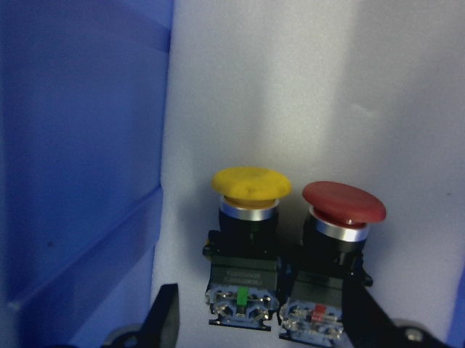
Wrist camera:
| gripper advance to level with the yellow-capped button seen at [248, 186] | 0.3 inches. |
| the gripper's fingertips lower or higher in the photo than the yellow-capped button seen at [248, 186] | Lower. |
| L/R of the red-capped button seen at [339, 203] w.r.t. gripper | Right. |
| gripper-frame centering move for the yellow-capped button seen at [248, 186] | Left 0.2 inches, then up 2.0 inches. |
